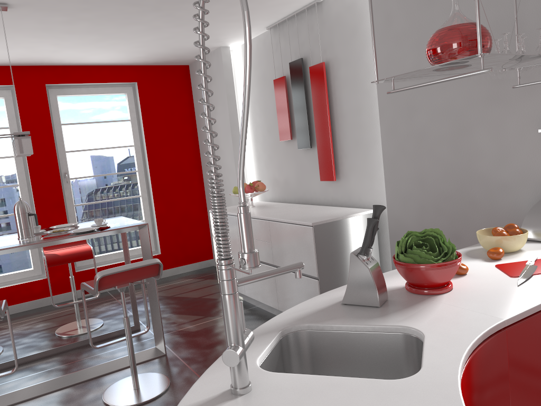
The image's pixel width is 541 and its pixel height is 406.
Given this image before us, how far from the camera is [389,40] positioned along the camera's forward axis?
3.07 m

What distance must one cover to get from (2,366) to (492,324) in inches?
142

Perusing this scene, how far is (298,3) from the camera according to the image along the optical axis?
3890 mm

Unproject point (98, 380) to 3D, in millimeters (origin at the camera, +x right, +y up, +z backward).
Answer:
(-1178, -1210, -3199)

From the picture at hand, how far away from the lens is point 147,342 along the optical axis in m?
3.77

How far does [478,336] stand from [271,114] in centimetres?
386

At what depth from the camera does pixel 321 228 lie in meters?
3.36

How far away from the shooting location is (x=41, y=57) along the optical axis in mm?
4715

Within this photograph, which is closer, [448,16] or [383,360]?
[383,360]

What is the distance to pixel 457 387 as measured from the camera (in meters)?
0.99

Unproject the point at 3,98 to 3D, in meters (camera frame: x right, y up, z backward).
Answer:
(-2.84, 1.12, -5.00)

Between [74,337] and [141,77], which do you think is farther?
[141,77]

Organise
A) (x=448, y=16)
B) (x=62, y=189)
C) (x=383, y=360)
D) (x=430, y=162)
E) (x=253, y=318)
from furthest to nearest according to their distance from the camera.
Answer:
(x=62, y=189) > (x=253, y=318) > (x=430, y=162) > (x=448, y=16) > (x=383, y=360)

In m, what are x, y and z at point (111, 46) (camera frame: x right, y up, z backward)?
(-1.57, 1.54, -4.61)

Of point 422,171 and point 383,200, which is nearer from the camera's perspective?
point 422,171

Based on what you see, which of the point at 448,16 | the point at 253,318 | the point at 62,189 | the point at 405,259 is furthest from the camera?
the point at 62,189

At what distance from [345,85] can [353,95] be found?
5.0 inches

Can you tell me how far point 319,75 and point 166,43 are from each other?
67.4 inches

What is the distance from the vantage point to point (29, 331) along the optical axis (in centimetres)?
438

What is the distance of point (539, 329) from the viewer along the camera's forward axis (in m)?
1.39

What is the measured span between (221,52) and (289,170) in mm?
1555

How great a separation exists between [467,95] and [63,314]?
4.23m

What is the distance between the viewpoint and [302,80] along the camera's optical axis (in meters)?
4.19
